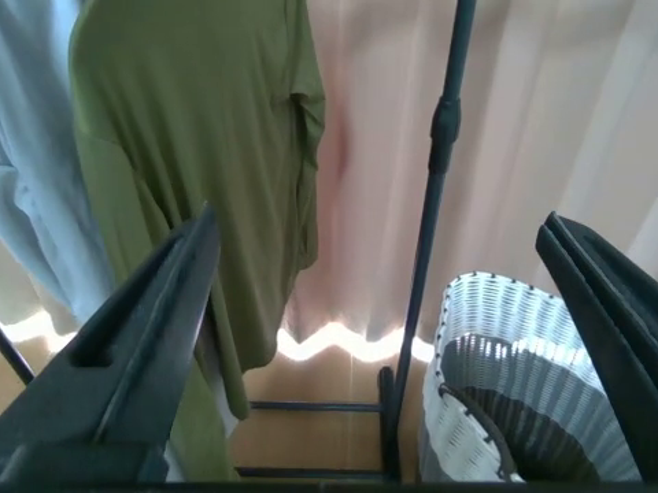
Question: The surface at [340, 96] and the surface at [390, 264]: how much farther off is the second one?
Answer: 29.4 centimeters

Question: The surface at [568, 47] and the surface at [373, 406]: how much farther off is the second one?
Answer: 28.5 centimeters

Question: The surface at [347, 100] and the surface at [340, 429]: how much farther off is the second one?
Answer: 21.3 centimeters

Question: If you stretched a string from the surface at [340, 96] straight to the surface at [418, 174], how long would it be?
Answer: 23.9 centimeters

